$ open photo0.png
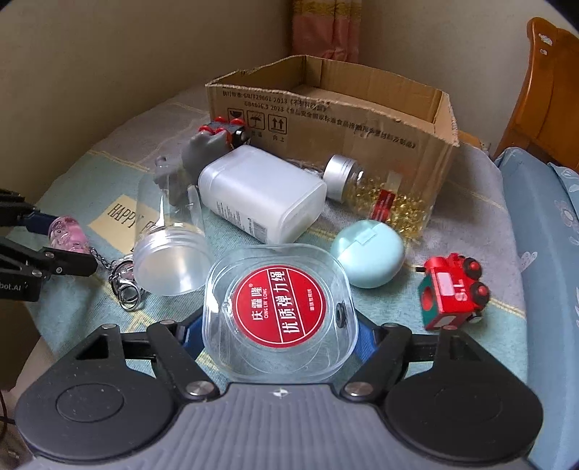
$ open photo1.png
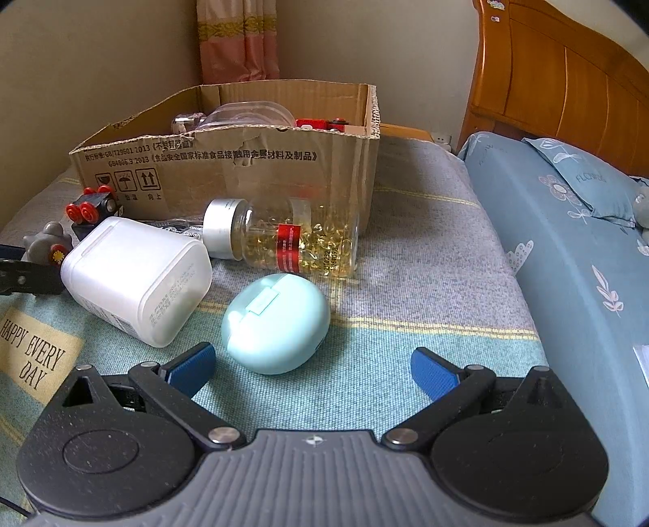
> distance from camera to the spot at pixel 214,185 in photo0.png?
19.7 centimetres
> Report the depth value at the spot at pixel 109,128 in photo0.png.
38.5 centimetres
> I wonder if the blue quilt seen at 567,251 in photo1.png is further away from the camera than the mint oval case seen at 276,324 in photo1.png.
Yes
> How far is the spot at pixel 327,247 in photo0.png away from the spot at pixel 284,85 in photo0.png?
30.7 centimetres
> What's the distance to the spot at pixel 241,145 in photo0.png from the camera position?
23.8 centimetres
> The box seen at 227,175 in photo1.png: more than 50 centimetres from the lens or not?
No
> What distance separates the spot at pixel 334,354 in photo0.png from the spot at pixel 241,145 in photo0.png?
20.3 centimetres
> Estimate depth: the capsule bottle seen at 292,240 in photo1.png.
16.4 centimetres
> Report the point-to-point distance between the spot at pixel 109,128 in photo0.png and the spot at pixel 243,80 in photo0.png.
28.7 centimetres
